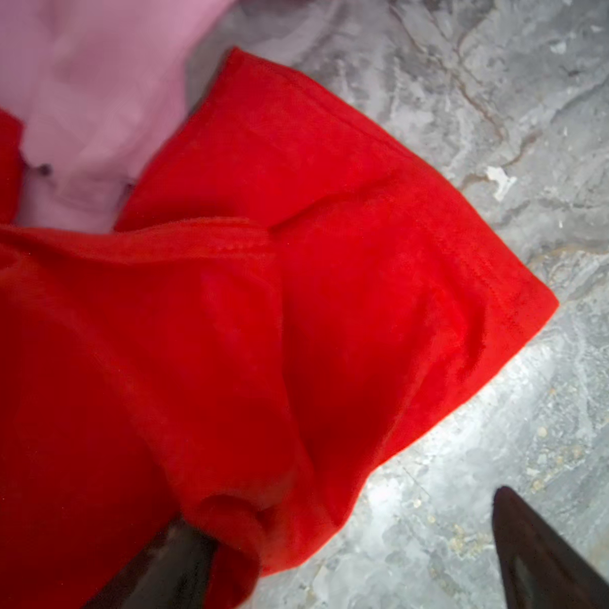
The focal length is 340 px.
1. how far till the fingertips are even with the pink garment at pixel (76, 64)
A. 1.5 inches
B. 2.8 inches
B
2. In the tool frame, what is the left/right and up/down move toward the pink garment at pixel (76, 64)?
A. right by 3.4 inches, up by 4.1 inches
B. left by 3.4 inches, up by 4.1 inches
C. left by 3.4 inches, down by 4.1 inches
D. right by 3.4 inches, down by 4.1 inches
B
